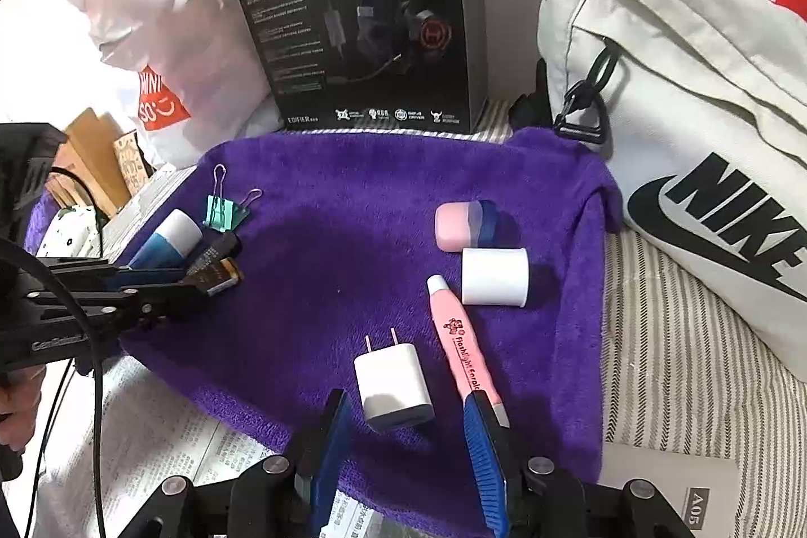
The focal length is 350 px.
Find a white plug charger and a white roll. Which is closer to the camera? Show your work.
White plug charger: at (392, 384), depth ≈ 13.4 cm
White roll: at (494, 277), depth ≈ 15.7 cm
Compare the depths: 13.4 < 15.7
Answer: white plug charger
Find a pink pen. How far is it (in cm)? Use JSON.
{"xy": [466, 347], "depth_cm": 15.3}
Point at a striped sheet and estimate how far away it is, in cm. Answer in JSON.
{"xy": [683, 378], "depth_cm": 14.1}
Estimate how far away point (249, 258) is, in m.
0.223
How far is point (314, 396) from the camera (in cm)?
16.2
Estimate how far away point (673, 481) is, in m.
0.110
